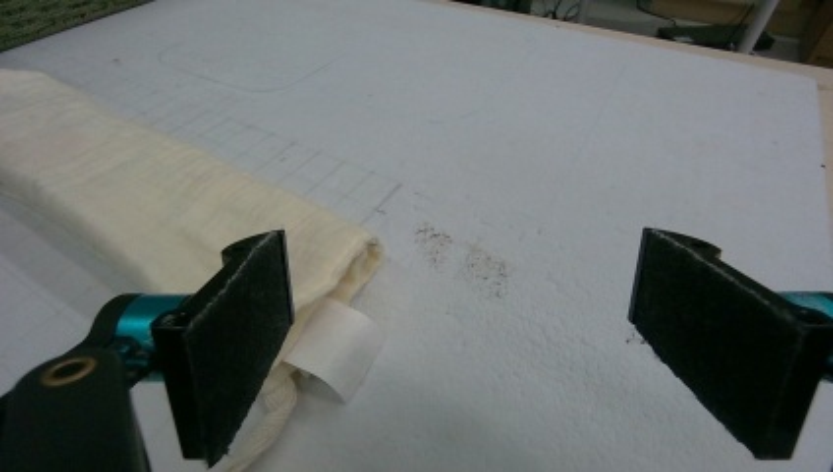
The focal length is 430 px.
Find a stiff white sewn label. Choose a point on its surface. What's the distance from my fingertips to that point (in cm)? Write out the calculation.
Where the fingertips would meet: pixel (449, 260), depth ≈ 11.2 cm
Stiff white sewn label: pixel (336, 349), depth ≈ 15.7 cm
Ahead = object depth − fingertip depth = 15.7 − 11.2 = 4.5 cm
Right of the fingertips ≈ -3.8 cm
Down from the fingertips ≈ 3.5 cm
Total distance = √(ahead² + right² + down²) = √(4.5² + (-3.8)² + 3.5²) = 6.9 cm
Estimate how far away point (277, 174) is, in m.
0.24
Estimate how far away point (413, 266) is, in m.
0.19
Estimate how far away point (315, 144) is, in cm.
25.9
